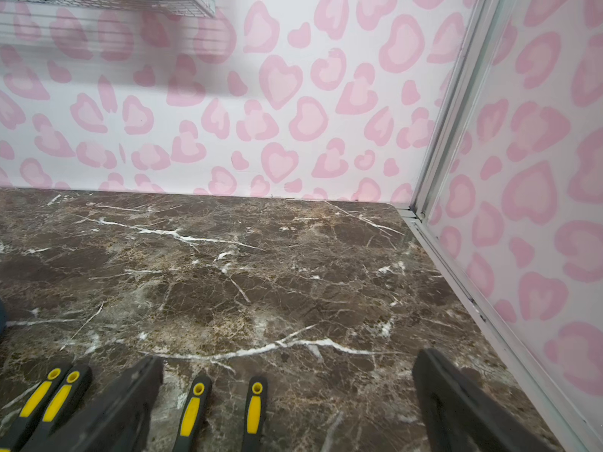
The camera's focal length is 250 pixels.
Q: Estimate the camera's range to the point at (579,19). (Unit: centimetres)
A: ~30.3 cm.
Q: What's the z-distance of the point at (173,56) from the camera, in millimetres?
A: ~404 mm.
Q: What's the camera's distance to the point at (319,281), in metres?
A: ~0.323 m.
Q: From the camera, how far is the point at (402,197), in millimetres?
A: ~555 mm.
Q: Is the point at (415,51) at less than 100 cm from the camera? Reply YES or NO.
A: YES.
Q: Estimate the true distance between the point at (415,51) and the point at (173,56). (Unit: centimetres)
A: ~39.8 cm.
